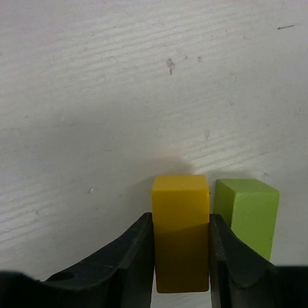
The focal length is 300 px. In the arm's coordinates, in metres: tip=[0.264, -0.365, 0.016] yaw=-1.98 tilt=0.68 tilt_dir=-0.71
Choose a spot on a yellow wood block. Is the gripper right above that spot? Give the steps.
Yellow wood block: at (181, 222)
Going straight down, the gripper lands at: (179, 235)
Gap right in the image ≈ -0.002 m
Gap up in the image ≈ 0.012 m
Image right, in the arm's axes = (cos(yaw), sin(yaw)) = (cos(-1.98), sin(-1.98)) = (-0.398, -0.917)
Image up, in the arm's axes = (-sin(yaw), cos(yaw)) = (0.917, -0.398)
Move = gap right × image right + gap up × image up = -0.002 × (-0.398, -0.917) + 0.012 × (0.917, -0.398) = (0.012, -0.003) m
Goal = tip + move = (0.264, -0.365) + (0.012, -0.003) = (0.276, -0.368) m
Length of the move = √(0.012² + (-0.003)²) = 0.012 m
Lined up (within 0.02 m)? 0.012 < 0.02, so yes
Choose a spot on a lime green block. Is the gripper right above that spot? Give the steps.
Lime green block: at (248, 214)
Going straight down, the gripper lands at: (179, 235)
Gap right in the image ≈ 0.032 m
Gap up in the image ≈ 0.012 m
Image right, in the arm's axes = (cos(yaw), sin(yaw)) = (cos(-1.98), sin(-1.98)) = (-0.398, -0.917)
Image up, in the arm's axes = (-sin(yaw), cos(yaw)) = (0.917, -0.398)
Move = gap right × image right + gap up × image up = 0.032 × (-0.398, -0.917) + 0.012 × (0.917, -0.398) = (-0.002, -0.034) m
Goal = tip + move = (0.264, -0.365) + (-0.002, -0.034) = (0.262, -0.399) m
Length of the move = √((-0.002)² + (-0.034)²) = 0.034 m
Lined up (within 0.02 m)? 0.034 ≥ 0.02, so no
